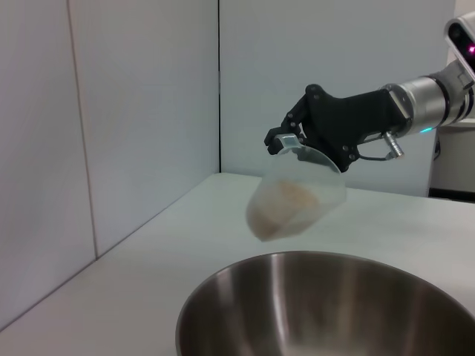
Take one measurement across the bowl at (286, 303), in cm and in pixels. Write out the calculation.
Actual size ≈ 20.7 cm
Edge pixels: (185, 303), (458, 303)
Size in pixels = 458 - 185 = 273 px
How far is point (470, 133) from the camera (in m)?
1.806
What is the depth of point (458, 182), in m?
2.029
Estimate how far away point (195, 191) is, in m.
0.835
